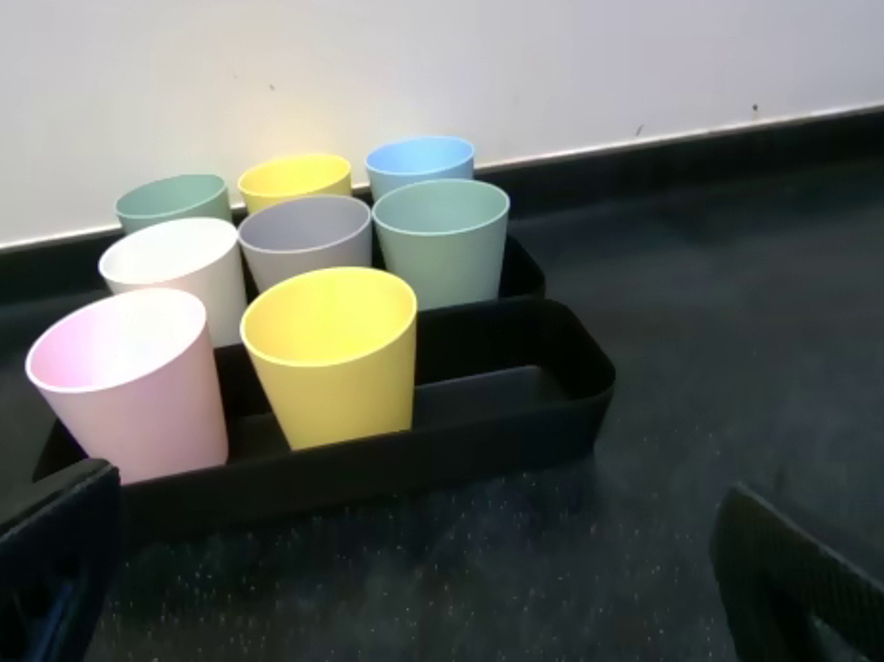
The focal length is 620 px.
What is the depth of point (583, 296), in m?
0.43
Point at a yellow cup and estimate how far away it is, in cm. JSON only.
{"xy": [328, 325], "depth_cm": 32.0}
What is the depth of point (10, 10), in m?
0.43
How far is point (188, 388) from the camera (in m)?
0.27
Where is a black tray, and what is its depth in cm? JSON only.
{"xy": [516, 375], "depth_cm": 36.3}
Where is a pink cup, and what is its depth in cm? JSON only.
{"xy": [162, 434], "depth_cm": 26.8}
